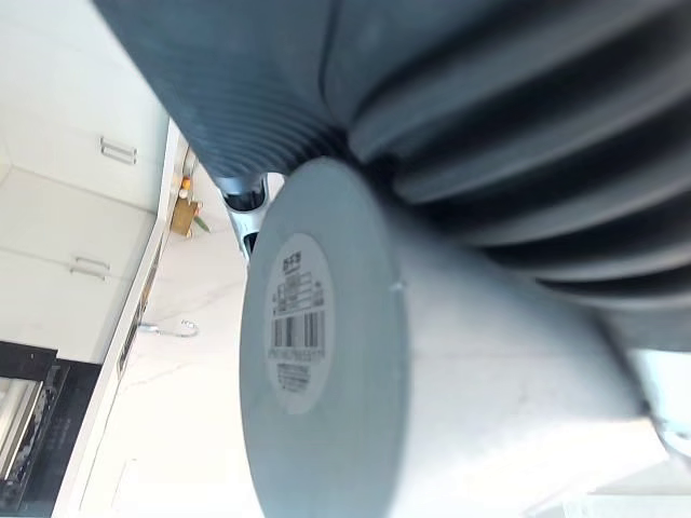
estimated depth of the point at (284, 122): 7.5 cm
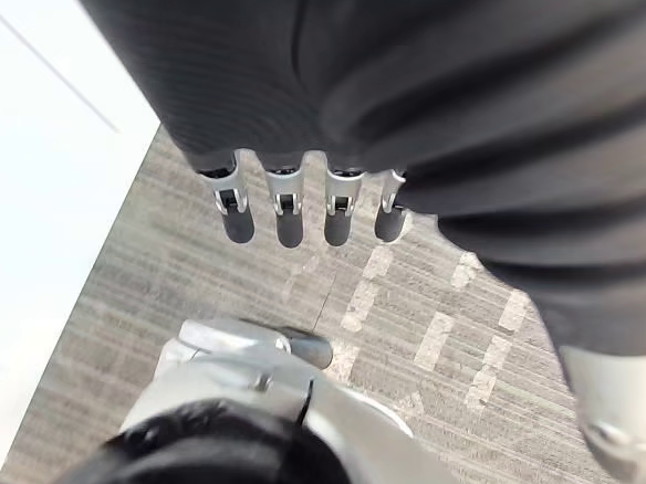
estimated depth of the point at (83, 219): 51.5 cm
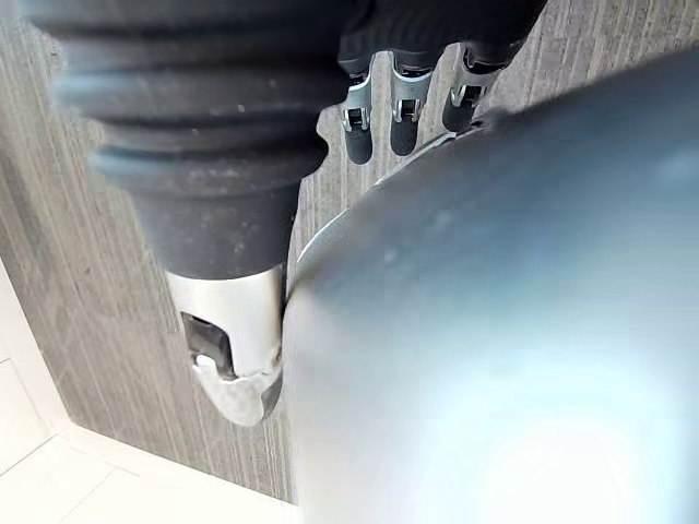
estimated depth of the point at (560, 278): 4.2 cm
